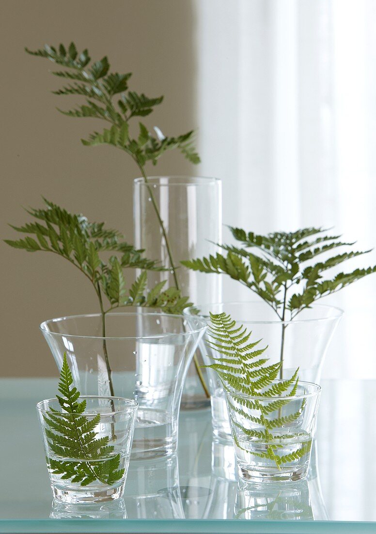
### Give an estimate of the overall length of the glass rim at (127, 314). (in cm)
Approx. 16 cm.

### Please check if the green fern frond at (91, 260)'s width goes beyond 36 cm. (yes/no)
No.

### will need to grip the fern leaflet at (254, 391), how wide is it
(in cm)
Approx. 7 cm.

